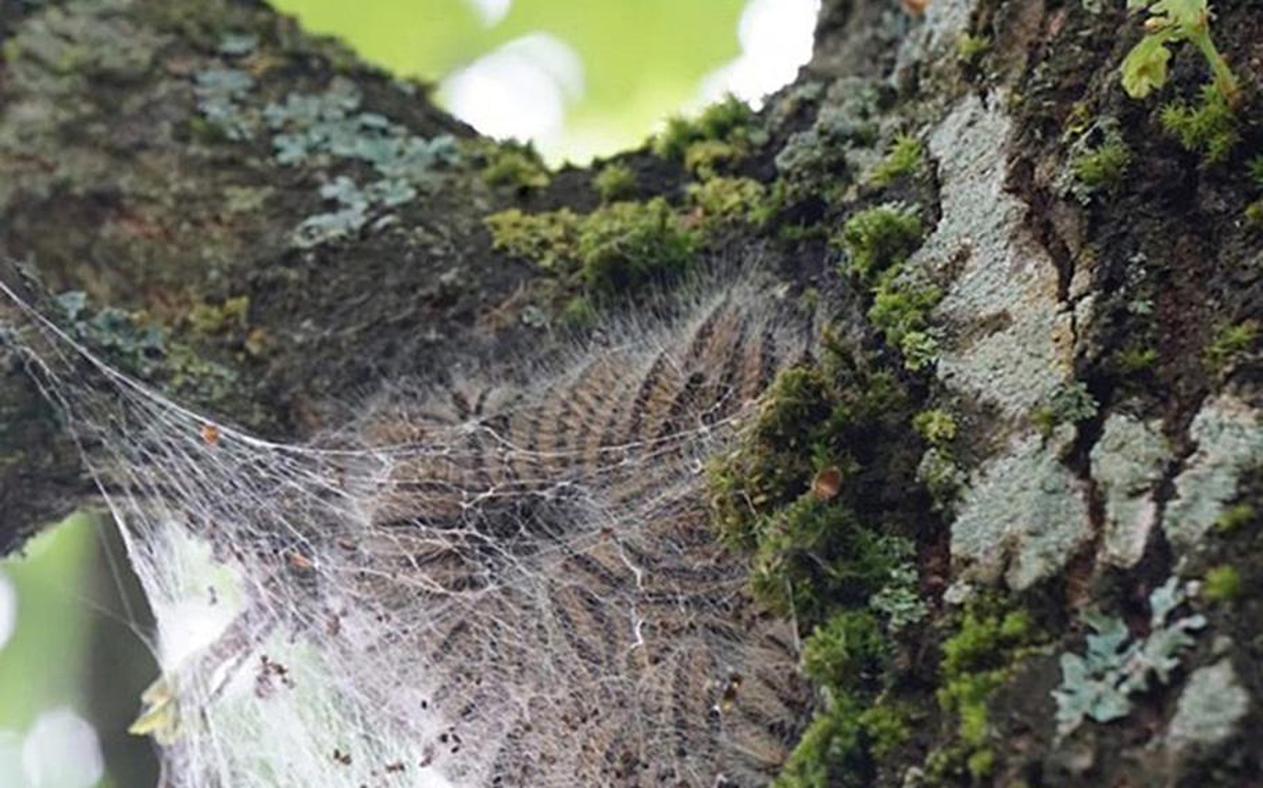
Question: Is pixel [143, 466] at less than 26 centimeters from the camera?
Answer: No

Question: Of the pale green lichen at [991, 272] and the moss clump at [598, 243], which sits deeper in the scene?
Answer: The moss clump

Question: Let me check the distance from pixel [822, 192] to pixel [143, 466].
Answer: Approximately 11.2 centimeters

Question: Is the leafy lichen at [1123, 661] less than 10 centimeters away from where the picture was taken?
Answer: No

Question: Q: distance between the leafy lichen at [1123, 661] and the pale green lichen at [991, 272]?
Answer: Approximately 6.5 centimeters

